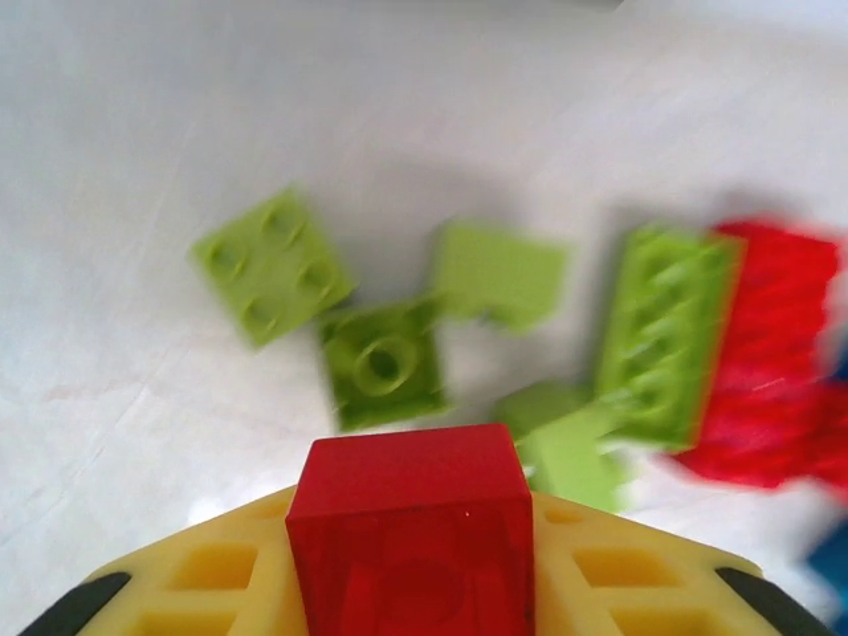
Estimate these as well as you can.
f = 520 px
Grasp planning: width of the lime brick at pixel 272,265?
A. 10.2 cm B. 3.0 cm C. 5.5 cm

B.

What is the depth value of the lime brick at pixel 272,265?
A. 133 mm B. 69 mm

A.

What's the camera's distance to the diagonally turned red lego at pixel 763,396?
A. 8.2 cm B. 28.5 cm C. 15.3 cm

C.

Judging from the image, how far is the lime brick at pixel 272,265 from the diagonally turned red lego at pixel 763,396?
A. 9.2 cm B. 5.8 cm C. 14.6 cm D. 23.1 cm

C.

